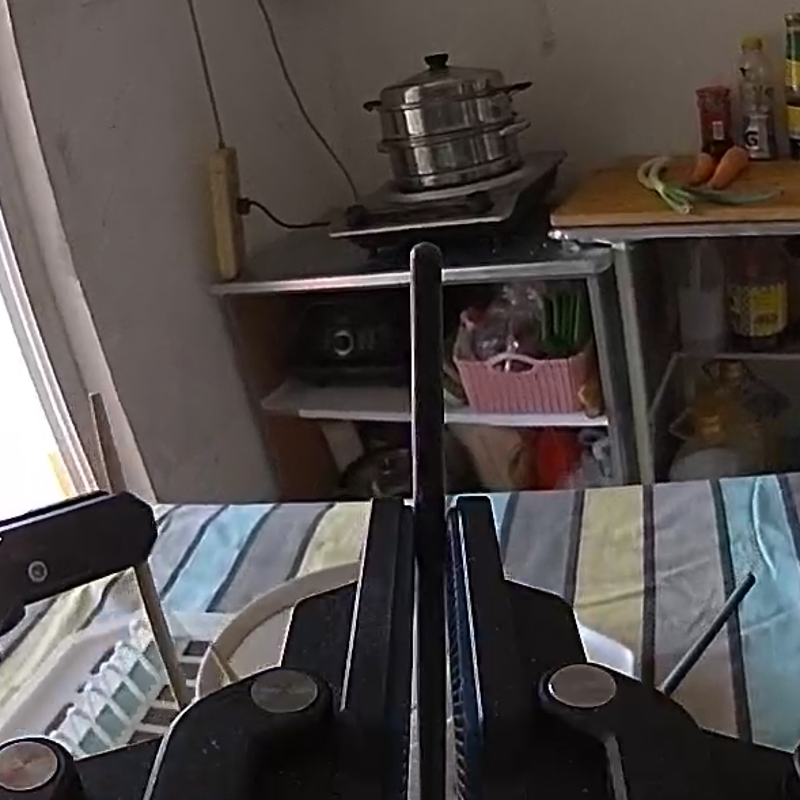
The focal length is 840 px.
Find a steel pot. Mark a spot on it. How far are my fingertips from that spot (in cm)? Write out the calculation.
Where the fingertips would meet: at (425, 544), depth ≈ 12.9 cm
Steel pot: at (451, 122), depth ≈ 139.1 cm
Ahead = object depth − fingertip depth = 139.1 − 12.9 = 126.2 cm
Right of the fingertips ≈ 5.4 cm
Down from the fingertips ≈ -35.8 cm
Straight-line distance = √(ahead² + right² + down²) = √(126.2² + 5.4² + (-35.8)²) = 131.3 cm
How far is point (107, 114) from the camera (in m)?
1.302
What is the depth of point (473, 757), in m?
0.073
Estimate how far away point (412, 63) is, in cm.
170.6
